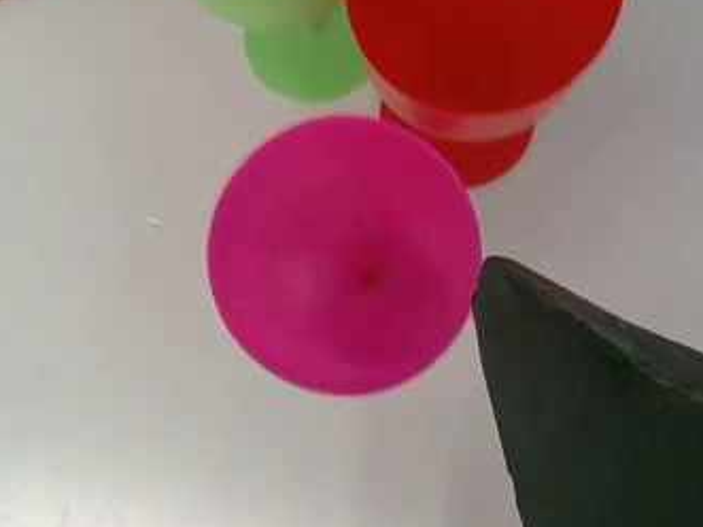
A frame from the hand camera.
farther from viewpoint the surface at <187, 483> vs the surface at <631, 389> = surface at <187, 483>
the surface at <553, 90> distance to camera (cm) = 25.0
farther from lens, the surface at <674, 109> or the surface at <659, 468> = surface at <674, 109>
true distance the surface at <674, 109> to the surface at <553, 90> (cm) = 18.7
camera range to the surface at <217, 400> (cm) = 41.9
real distance the surface at <217, 400> to the surface at <187, 483> (cm) = 4.3
the surface at <45, 309> range from camera (cm) = 43.1
point-to-point distance the surface at <659, 468>–the surface at <631, 389> (cm) = 0.9
